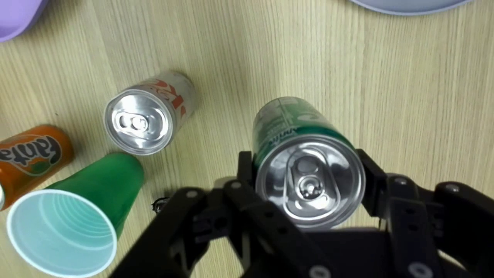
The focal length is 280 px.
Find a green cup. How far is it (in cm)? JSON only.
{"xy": [100, 179], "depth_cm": 26.9}
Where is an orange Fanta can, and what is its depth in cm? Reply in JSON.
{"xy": [34, 150], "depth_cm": 28.2}
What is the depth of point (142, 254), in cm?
8.5
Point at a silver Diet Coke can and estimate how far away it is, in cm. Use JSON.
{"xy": [139, 122], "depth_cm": 22.0}
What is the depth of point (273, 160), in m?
0.14
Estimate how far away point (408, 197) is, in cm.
11.0
